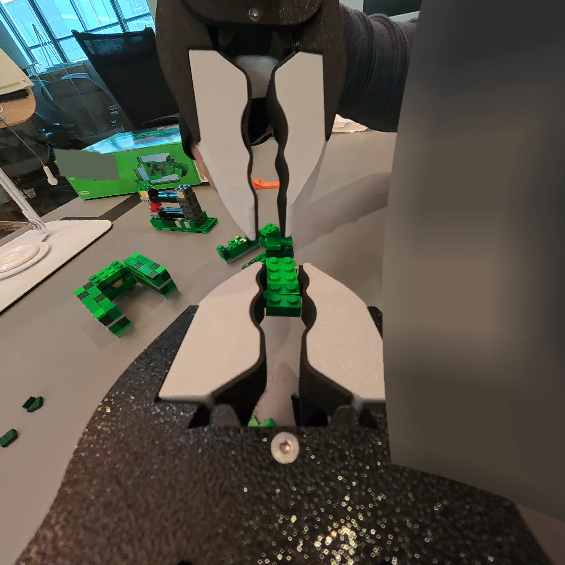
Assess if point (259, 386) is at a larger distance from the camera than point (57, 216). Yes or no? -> No
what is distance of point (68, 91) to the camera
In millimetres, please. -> Approx. 2824 mm
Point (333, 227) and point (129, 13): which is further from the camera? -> Point (129, 13)
